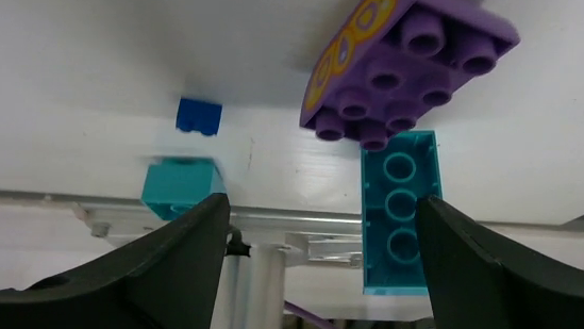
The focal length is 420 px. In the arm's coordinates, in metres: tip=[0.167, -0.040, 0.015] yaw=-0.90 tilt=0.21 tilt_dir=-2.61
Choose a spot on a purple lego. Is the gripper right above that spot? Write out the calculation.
Purple lego: at (414, 42)
Spot straight below the gripper: (323, 117)
Offset right in the picture ≈ 0.022 m
Offset up in the picture ≈ 0.066 m
Picture right, in the arm's axes = (cos(yaw), sin(yaw)) = (cos(-0.90), sin(-0.90)) = (0.622, -0.783)
Picture up, in the arm's axes = (-sin(yaw), cos(yaw)) = (0.783, 0.622)
Move = offset right × picture right + offset up × picture up = 0.022 × (0.622, -0.783) + 0.066 × (0.783, 0.622) = (0.065, 0.024) m
New position = tip + move = (0.167, -0.040) + (0.065, 0.024) = (0.232, -0.016) m
Distance to move = √(0.065² + 0.024²) = 0.069 m
Lined up (within 0.02 m)? 0.069 ≥ 0.02, so no
